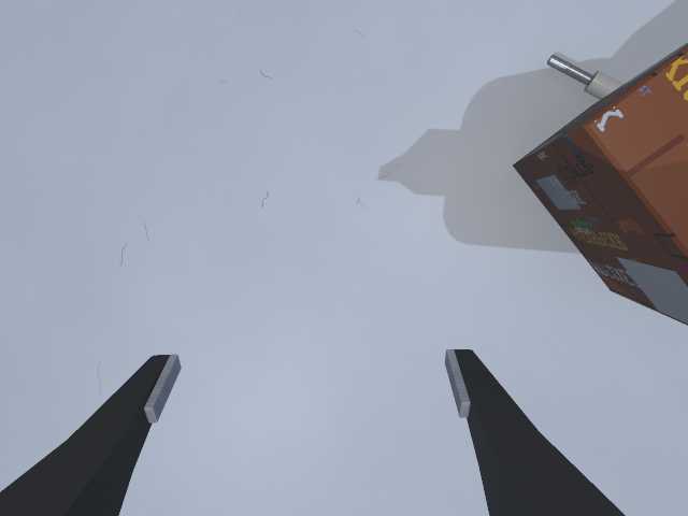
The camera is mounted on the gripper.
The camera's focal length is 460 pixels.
Query: Depth to the plug at <591, 82>, please. Answer in inches.
Result: 6.8
Query: I wonder if the point at <564, 143> is further away from the camera than the point at <178, 139>. True or false?
Result: false
Query: depth from camera for the box at <626, 186>
Answer in inches.
Result: 4.0
Query: Where along the depth axis is the point at <270, 297>, counting from the camera? Answer in inches.
Result: 8.5
Query: How far is the point at <342, 355> away from the box at <626, 186>? Answer in inches.
Result: 5.5
